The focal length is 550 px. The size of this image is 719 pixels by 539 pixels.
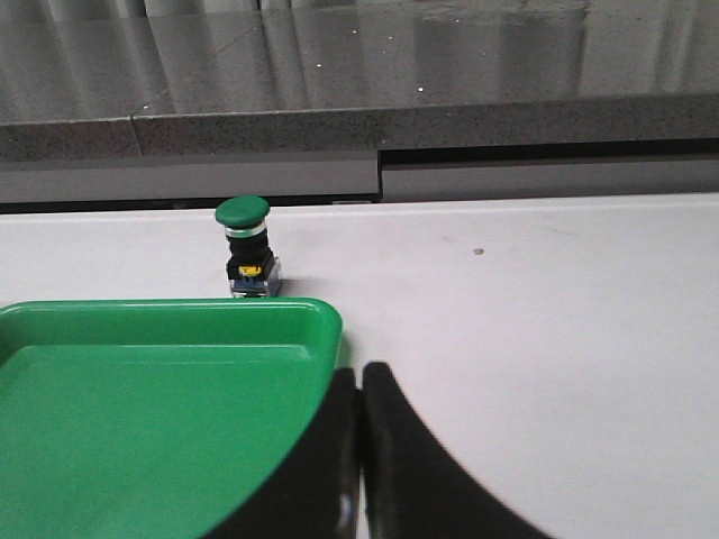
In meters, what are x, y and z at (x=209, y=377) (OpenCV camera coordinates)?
(-0.094, 0.078, 0.355)

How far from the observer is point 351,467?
7.7 cm

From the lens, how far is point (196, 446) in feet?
1.016

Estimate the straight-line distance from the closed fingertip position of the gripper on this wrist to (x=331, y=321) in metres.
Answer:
0.239

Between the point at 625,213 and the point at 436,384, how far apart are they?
27.2cm

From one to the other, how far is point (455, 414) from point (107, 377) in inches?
8.80

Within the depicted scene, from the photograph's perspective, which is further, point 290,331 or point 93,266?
point 93,266

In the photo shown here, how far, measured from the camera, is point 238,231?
1.252 ft

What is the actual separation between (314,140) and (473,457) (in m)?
0.316

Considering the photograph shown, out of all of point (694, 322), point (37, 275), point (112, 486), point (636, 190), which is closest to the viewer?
point (112, 486)

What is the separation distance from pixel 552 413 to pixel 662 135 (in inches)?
11.54

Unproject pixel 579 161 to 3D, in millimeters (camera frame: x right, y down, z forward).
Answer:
(207, -88, 515)

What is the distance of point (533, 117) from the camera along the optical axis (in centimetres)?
47.7

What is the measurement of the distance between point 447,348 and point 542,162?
0.243 metres

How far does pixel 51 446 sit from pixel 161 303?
107 mm

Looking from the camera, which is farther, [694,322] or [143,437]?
[694,322]

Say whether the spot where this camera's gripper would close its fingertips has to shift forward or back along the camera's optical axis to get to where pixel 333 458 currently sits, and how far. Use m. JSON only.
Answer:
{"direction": "back", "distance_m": 0.038}

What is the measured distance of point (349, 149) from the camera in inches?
19.89

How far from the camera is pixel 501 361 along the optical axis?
350 millimetres

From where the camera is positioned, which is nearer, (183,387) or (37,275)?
(183,387)

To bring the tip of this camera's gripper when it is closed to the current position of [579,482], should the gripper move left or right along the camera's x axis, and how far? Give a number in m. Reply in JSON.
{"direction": "right", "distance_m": 0.107}

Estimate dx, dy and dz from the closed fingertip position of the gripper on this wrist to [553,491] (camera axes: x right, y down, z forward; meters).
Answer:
(0.093, 0.083, 0.156)

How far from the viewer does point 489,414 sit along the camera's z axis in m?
0.315

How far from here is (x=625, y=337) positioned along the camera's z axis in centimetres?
36.1

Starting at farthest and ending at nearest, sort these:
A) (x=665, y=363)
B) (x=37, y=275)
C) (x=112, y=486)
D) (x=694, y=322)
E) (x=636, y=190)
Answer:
(x=636, y=190)
(x=37, y=275)
(x=694, y=322)
(x=665, y=363)
(x=112, y=486)

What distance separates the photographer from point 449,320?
1.271ft

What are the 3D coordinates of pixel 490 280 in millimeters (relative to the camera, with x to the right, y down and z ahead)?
(103, 18, 424)
